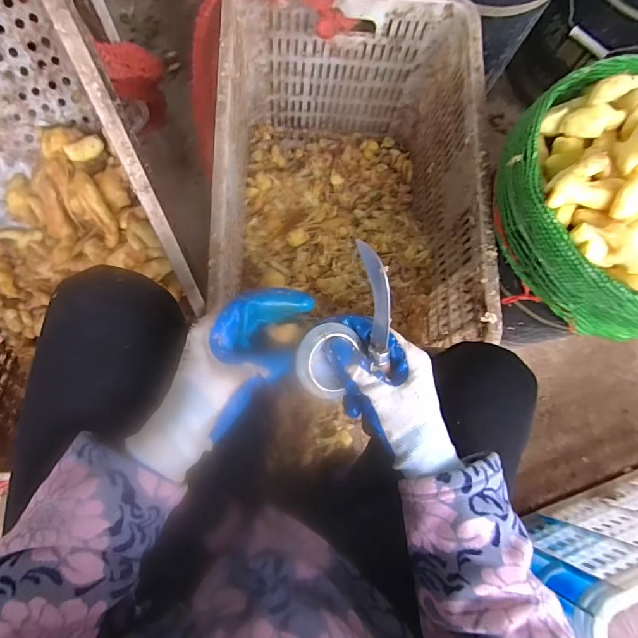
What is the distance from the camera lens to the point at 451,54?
0.658 m

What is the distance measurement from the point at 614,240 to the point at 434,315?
0.278 m

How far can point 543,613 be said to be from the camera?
0.911 feet

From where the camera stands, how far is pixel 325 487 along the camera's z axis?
27.37 inches

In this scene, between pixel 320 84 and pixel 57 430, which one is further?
pixel 320 84

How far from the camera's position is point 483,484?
0.967 ft

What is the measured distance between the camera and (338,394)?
326 millimetres

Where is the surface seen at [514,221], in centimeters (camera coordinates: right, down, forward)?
(22.1, -10.7, 47.2)

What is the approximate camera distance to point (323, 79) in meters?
0.724

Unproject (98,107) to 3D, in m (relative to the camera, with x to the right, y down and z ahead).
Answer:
(-0.187, -0.177, 0.347)

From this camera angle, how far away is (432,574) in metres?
0.292

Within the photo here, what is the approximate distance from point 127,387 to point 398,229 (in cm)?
54.9

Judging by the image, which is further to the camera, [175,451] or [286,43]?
[286,43]

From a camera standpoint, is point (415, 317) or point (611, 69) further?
point (415, 317)

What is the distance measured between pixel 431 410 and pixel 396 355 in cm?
5.2

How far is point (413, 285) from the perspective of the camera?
66.6 centimetres

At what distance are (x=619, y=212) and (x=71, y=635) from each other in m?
0.601

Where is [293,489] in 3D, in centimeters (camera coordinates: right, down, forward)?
(-4.6, 31.0, 68.4)

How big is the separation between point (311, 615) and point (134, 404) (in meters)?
0.225

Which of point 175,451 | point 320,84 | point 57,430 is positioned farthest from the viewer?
point 320,84

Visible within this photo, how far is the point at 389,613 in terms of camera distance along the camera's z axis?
314 mm

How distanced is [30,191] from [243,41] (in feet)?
1.254

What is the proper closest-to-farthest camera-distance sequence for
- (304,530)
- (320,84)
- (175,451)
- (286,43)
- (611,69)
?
1. (175,451)
2. (304,530)
3. (611,69)
4. (286,43)
5. (320,84)
